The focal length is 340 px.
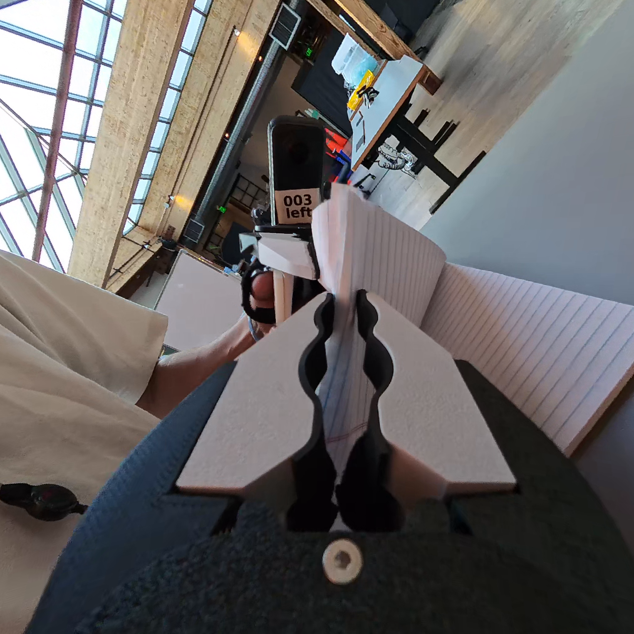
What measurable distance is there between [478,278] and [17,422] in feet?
1.24

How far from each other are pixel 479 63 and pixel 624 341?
4.52 meters

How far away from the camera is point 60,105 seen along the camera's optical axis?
16.051 ft

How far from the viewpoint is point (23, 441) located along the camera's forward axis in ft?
0.98

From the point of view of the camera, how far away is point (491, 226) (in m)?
0.23

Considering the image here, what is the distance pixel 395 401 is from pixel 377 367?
0.02 metres

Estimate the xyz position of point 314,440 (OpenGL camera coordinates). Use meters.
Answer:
(0.000, -0.027, -0.072)

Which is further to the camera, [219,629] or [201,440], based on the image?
[201,440]

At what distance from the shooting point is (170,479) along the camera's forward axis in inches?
2.63

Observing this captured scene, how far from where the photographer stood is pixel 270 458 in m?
0.07

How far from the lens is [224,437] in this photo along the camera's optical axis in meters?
0.07

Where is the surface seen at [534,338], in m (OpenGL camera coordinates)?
(0.105, -0.010, -0.150)

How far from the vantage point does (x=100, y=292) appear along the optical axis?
548 mm

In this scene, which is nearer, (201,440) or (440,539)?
(440,539)

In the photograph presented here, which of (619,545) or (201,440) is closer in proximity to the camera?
(619,545)

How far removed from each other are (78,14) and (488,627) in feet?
20.30

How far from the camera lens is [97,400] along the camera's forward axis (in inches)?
14.58

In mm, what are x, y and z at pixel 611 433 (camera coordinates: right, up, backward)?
(103, -41, -106)

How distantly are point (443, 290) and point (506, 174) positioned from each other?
10.0cm

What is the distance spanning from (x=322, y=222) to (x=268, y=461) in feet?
0.37

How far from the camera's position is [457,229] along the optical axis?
264mm
